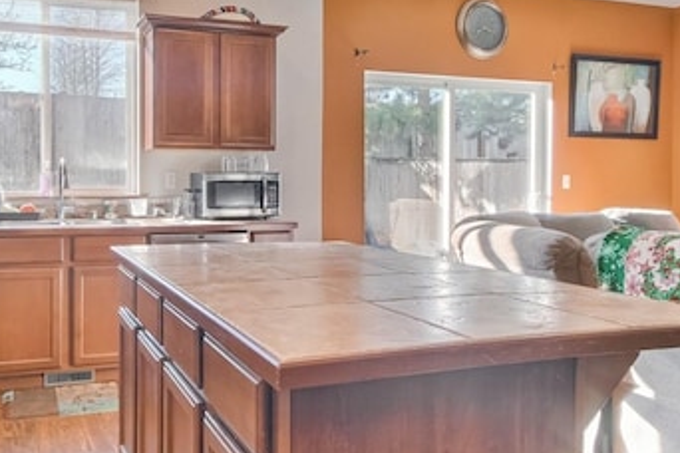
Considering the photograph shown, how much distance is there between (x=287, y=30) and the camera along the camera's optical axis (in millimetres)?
4571

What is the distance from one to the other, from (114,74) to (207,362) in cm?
340

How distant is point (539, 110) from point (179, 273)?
493 centimetres

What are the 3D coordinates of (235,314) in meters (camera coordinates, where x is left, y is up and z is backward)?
(0.21, -0.18, -1.20)

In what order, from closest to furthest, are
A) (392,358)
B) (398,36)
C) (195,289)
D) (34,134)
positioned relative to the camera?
(392,358) < (195,289) < (34,134) < (398,36)

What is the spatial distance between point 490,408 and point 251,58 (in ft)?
11.2

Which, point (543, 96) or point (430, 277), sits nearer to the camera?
point (430, 277)

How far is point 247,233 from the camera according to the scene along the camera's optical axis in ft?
12.8

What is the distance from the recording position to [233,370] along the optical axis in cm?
114

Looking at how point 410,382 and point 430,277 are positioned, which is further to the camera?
point 430,277

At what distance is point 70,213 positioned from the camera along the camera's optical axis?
3.87m

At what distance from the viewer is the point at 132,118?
4.14m

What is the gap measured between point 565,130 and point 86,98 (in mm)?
4298

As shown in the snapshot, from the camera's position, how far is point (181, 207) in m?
4.26

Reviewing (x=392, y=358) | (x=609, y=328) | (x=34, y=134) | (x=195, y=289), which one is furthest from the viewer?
(x=34, y=134)

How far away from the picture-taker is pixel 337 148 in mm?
4957

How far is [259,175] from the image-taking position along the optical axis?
4.22 m

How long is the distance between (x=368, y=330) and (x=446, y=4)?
4.76 metres

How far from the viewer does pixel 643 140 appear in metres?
6.45

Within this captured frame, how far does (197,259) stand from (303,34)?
3.13m

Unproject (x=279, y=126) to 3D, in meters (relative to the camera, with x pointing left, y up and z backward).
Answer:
(0.48, 0.78, -4.63)

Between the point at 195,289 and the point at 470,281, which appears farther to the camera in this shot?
the point at 470,281

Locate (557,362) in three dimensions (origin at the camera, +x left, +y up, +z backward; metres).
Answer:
(-0.41, -0.26, -1.32)
